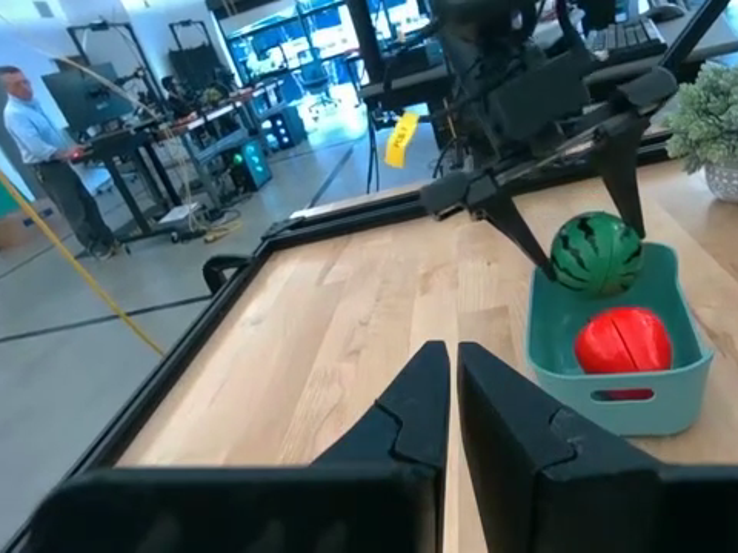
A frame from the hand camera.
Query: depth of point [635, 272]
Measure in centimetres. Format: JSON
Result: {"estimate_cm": 31.5}
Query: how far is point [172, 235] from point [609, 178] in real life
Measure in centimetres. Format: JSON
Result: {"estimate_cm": 462.4}
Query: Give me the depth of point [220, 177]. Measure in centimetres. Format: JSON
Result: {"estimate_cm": 489.9}
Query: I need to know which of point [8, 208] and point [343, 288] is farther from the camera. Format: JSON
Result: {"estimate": "point [8, 208]"}
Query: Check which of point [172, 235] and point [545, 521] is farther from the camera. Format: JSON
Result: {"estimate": "point [172, 235]"}
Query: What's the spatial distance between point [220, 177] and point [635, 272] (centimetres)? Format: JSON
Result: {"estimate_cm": 494.1}
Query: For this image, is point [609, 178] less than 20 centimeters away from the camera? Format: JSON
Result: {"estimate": false}
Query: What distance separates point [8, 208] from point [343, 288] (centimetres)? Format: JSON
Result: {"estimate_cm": 620.7}
